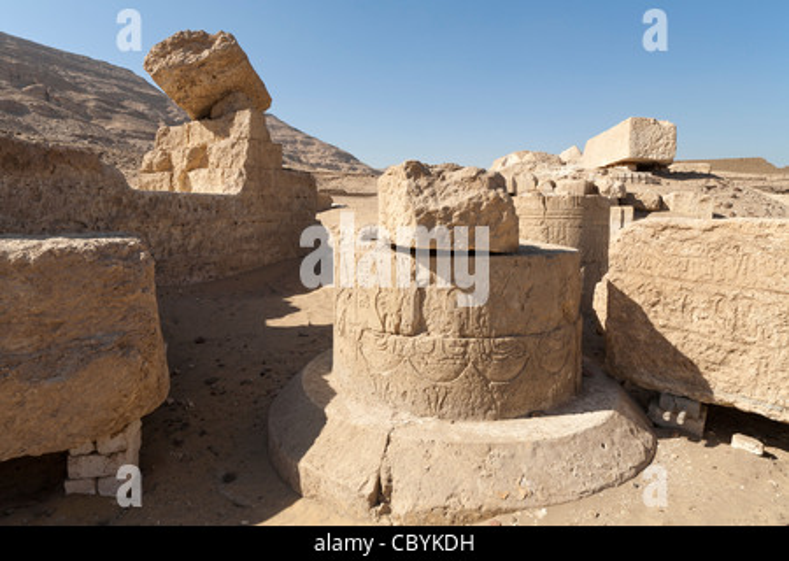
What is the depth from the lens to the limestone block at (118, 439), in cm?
258.0
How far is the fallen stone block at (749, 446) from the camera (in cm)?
290.2
